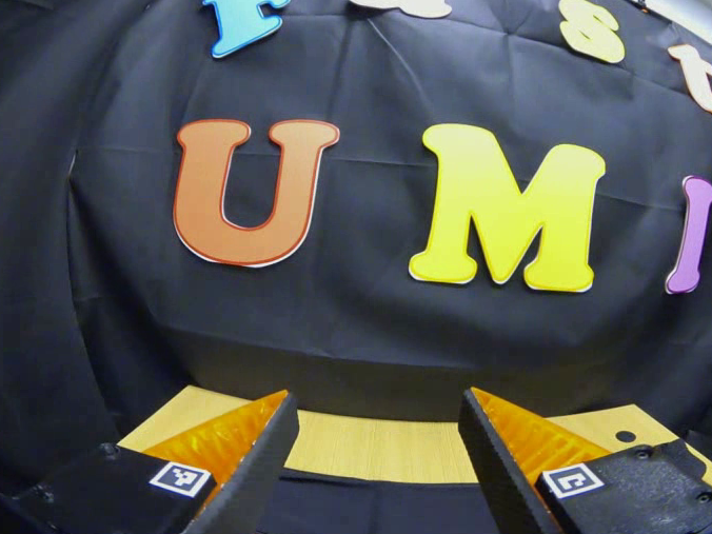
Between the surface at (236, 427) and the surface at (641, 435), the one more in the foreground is the surface at (236, 427).
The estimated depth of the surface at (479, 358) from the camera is 54.9 centimeters.
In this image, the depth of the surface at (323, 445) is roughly 52.5 centimeters.
